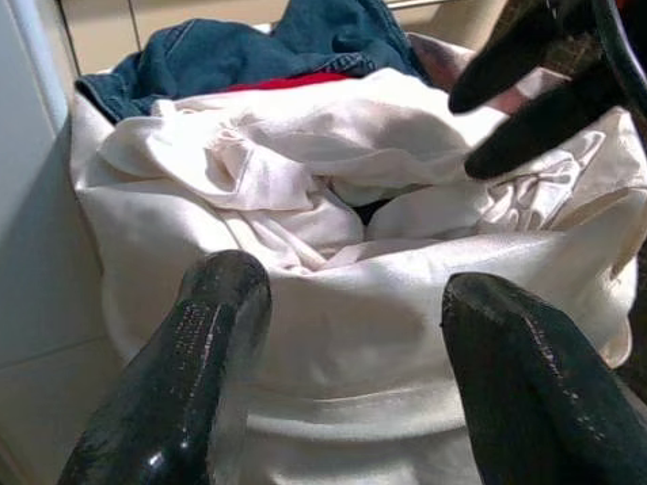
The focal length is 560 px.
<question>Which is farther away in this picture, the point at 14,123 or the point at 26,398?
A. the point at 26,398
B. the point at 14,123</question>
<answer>A</answer>
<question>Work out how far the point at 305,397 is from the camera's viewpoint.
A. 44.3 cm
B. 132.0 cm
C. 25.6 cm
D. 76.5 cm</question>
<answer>C</answer>
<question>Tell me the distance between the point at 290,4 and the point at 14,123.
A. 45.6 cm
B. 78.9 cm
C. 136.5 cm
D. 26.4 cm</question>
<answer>D</answer>
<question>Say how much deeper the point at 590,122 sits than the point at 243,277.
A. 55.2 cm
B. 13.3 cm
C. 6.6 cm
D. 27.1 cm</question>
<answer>B</answer>
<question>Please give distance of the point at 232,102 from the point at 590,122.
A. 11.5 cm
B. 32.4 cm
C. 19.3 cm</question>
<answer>C</answer>
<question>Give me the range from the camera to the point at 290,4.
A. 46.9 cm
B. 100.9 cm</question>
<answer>A</answer>
